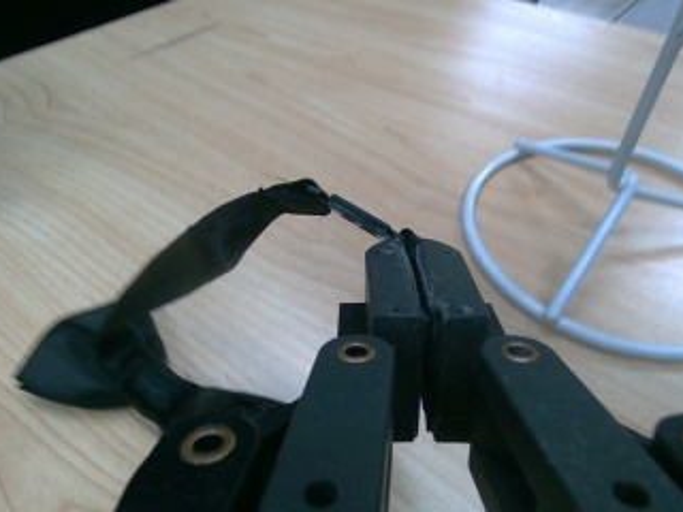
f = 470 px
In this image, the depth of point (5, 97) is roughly 320mm.
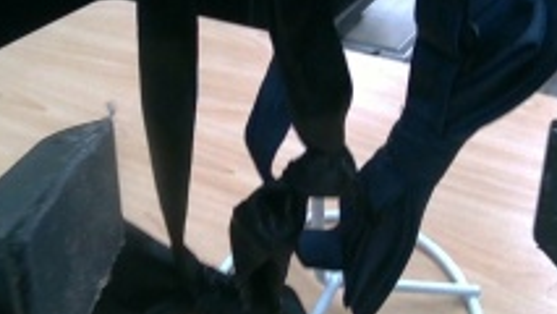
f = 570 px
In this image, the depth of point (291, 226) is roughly 154mm.
